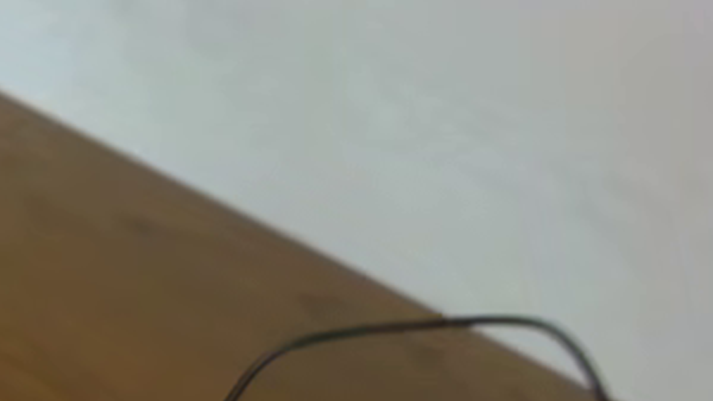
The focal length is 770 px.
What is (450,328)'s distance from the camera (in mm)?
635

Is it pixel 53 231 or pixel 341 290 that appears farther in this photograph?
pixel 341 290

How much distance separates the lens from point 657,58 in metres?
0.590

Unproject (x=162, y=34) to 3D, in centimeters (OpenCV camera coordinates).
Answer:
(-15.1, -12.9, 59.8)

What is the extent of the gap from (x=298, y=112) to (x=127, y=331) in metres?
0.254

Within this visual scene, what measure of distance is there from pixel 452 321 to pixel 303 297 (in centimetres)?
15.1

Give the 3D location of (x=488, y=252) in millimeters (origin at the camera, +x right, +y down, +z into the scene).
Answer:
(100, 43, 637)

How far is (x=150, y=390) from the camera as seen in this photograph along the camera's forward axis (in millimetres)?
384

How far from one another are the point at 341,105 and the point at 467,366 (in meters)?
0.218

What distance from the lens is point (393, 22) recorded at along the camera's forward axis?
1.934 feet

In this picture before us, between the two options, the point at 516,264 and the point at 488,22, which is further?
the point at 516,264

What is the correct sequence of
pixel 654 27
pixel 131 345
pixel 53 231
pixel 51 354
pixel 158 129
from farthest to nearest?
pixel 158 129 > pixel 654 27 > pixel 53 231 > pixel 131 345 > pixel 51 354

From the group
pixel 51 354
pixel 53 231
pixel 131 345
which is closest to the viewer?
pixel 51 354

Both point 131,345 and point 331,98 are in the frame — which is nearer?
point 131,345

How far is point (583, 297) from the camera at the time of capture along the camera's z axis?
0.645m

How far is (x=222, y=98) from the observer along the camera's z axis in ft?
2.004

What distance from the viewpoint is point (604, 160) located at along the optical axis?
612 mm

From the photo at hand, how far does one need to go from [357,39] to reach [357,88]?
3.6 cm

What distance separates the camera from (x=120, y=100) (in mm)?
615

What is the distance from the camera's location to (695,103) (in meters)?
0.598

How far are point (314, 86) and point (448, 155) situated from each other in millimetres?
114

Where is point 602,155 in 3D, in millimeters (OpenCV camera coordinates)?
(174, -31, 611)

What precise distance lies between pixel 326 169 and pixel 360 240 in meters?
0.065
